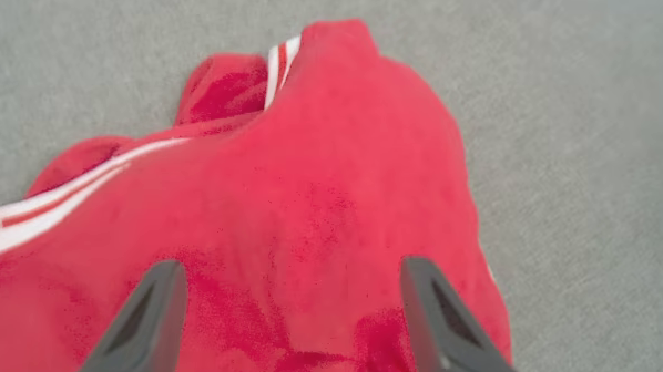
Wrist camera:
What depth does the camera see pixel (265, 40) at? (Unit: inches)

11.1 in

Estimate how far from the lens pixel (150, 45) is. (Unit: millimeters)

265 mm

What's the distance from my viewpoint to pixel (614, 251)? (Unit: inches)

11.8 in

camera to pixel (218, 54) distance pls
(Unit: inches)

10.5 in

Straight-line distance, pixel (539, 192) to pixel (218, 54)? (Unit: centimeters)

18.3 cm

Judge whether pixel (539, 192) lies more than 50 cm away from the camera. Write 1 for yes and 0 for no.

0

